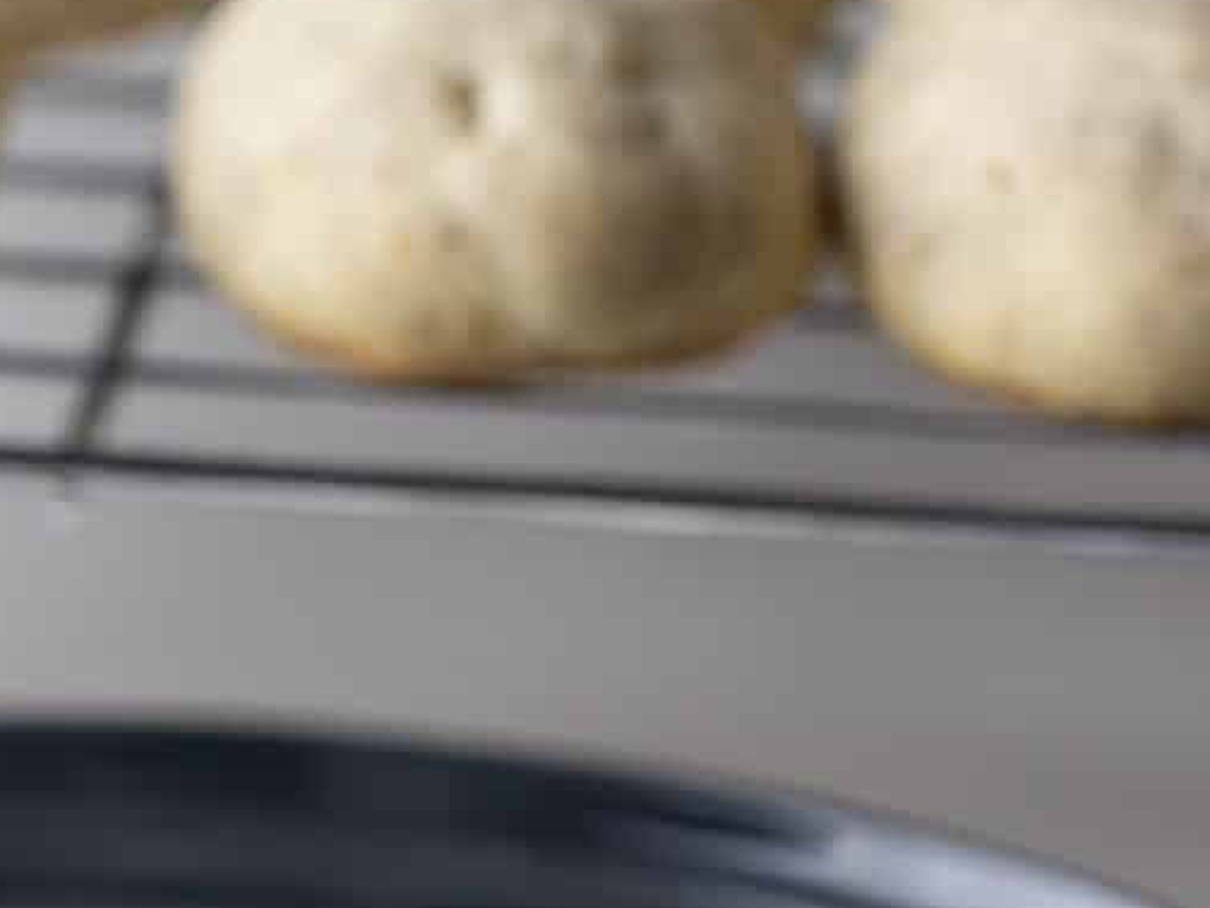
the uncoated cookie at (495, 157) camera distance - 43 centimetres
